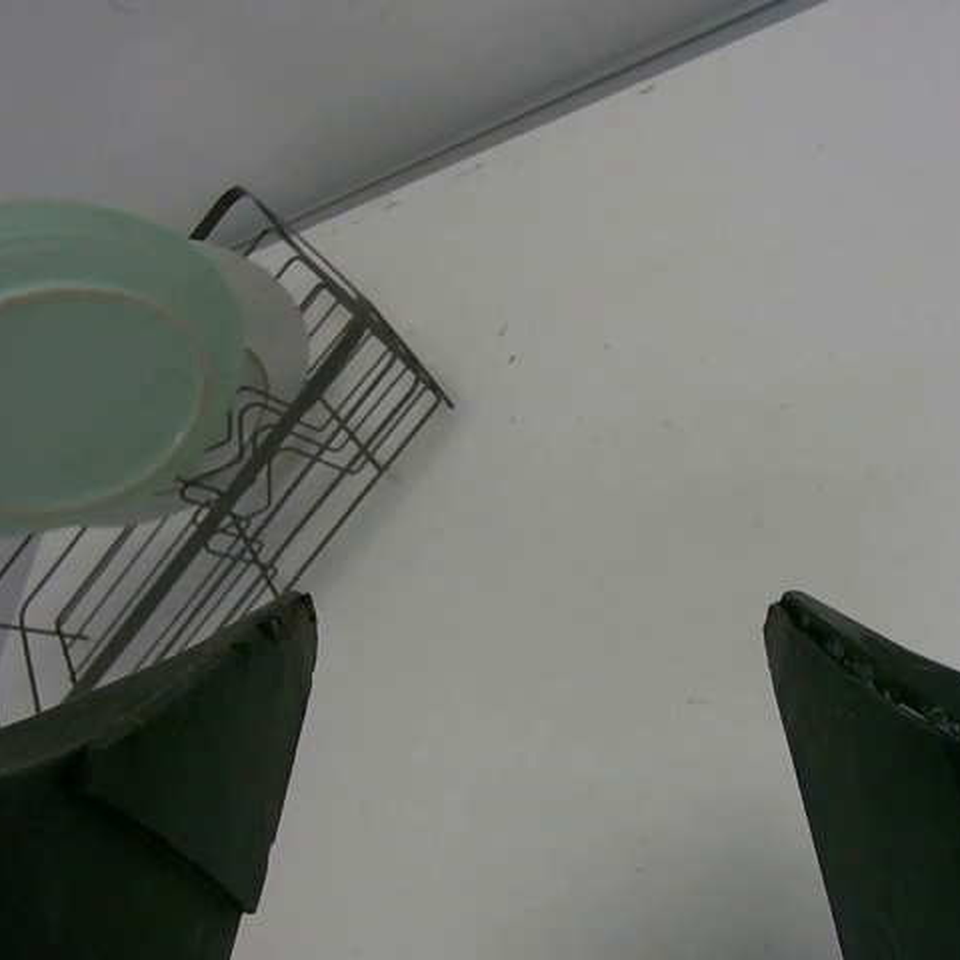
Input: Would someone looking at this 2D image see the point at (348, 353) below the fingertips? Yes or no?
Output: no
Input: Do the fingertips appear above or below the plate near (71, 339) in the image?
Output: below
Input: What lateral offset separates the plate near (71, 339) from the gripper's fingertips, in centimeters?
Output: left by 22.4 cm
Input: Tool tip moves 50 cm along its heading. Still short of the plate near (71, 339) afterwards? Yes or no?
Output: no
